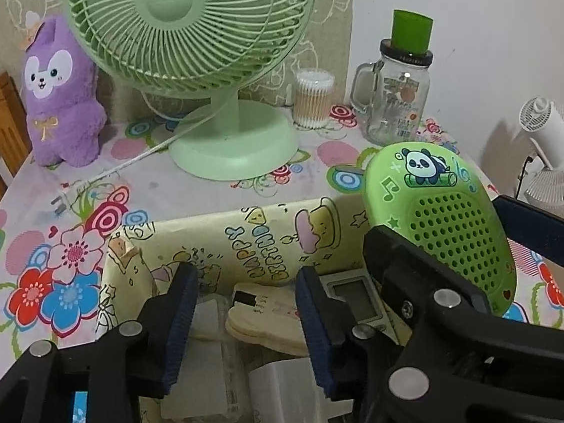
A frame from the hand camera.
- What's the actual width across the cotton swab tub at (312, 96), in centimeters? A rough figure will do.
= 5
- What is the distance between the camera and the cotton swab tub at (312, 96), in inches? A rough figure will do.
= 16
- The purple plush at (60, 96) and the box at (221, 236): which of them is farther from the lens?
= purple plush
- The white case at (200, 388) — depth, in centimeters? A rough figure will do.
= 15
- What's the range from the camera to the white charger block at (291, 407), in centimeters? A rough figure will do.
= 12
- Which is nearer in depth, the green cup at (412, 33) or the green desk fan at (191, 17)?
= green desk fan
